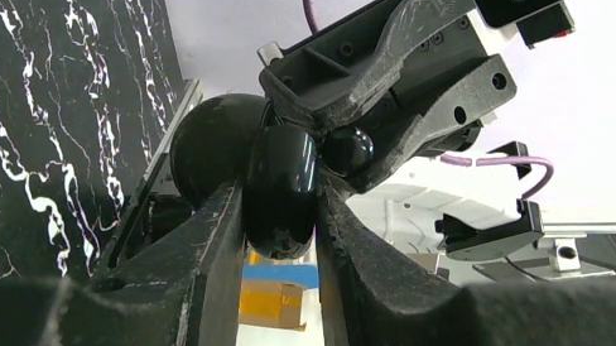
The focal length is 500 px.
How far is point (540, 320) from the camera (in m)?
0.03
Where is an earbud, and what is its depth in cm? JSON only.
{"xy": [349, 149], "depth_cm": 14.1}
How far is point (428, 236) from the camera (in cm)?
52.2
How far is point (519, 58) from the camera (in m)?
0.73
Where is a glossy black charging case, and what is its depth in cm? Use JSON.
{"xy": [280, 188], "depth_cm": 13.1}
